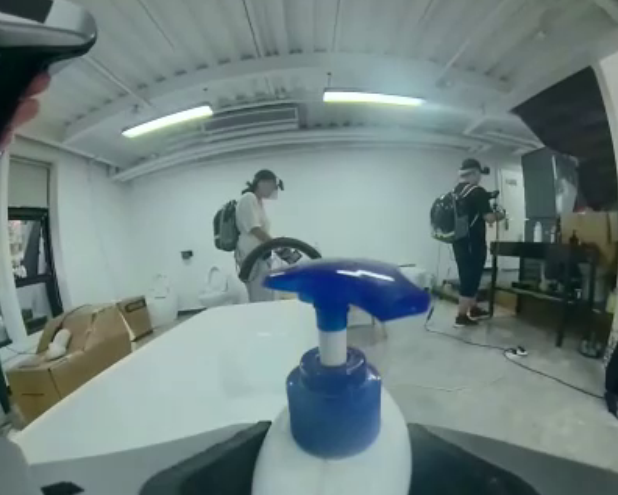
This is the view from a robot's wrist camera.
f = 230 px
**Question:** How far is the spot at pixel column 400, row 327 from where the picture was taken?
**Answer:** 212 cm.

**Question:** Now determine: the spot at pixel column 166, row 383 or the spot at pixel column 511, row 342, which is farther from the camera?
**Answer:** The spot at pixel column 511, row 342.

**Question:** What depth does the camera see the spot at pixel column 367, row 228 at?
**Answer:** 354 cm.

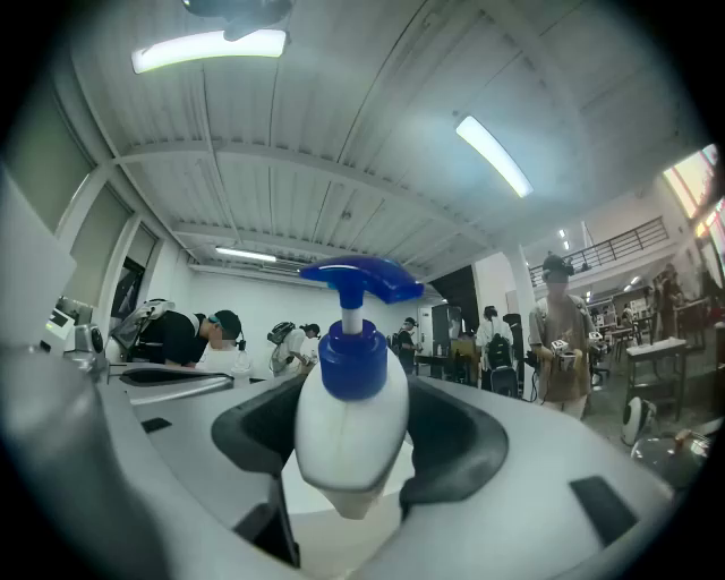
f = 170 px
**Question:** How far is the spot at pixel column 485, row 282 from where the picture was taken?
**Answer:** 295 cm.

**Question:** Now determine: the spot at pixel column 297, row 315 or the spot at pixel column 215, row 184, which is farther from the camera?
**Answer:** The spot at pixel column 297, row 315.

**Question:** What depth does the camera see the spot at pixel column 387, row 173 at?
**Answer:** 157 cm.

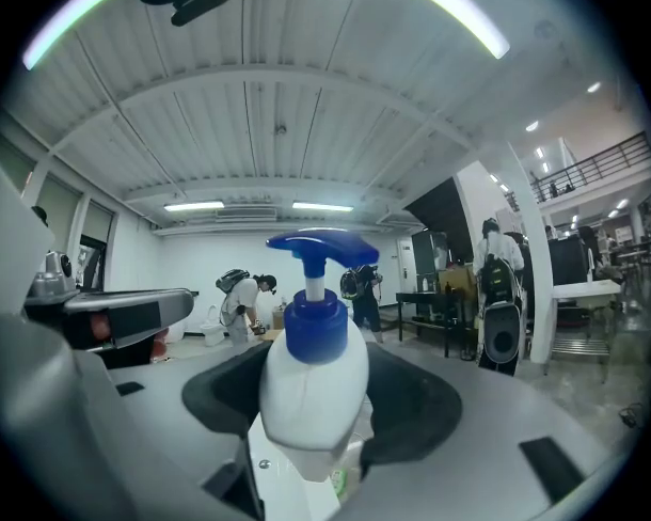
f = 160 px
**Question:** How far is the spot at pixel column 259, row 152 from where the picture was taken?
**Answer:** 175 cm.

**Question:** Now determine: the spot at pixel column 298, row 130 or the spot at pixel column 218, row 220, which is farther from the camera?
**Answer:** The spot at pixel column 218, row 220.

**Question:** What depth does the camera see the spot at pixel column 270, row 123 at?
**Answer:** 137 cm.

